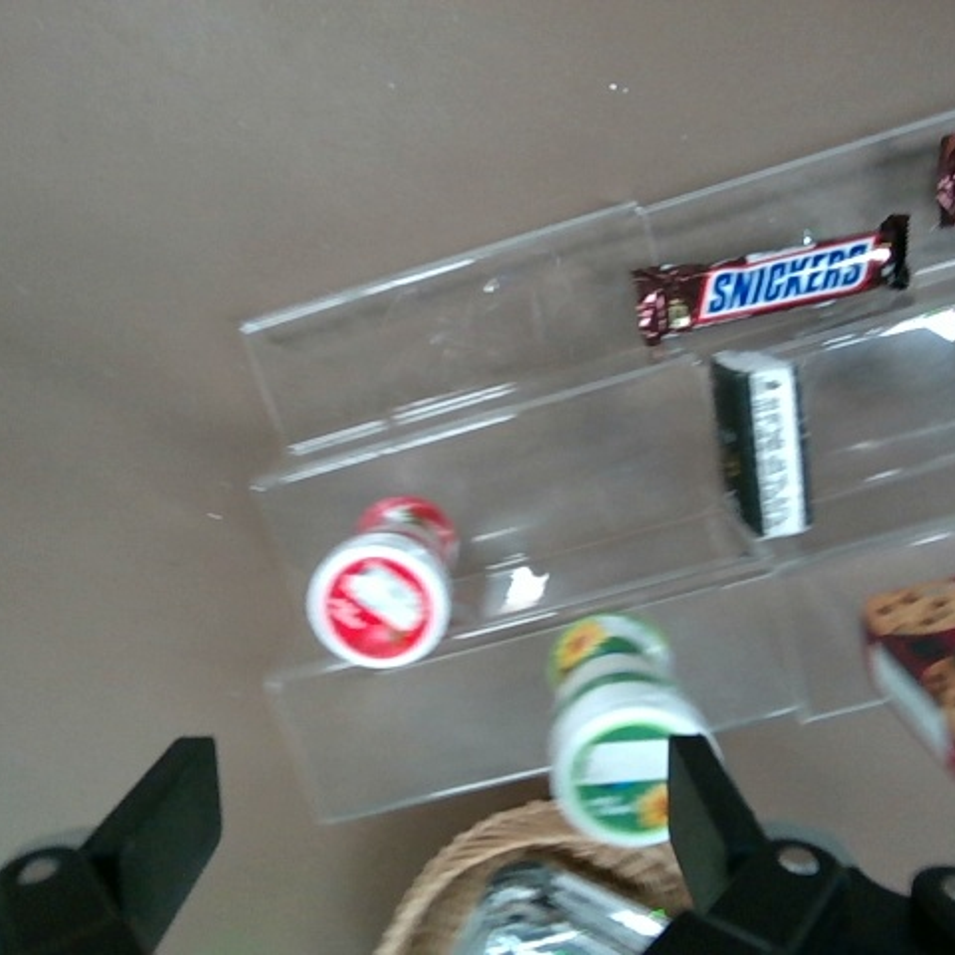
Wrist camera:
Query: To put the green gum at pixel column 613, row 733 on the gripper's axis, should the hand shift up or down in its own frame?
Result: down
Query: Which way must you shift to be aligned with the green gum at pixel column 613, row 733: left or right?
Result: right
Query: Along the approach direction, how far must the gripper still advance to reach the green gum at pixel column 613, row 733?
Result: about 3.7 inches
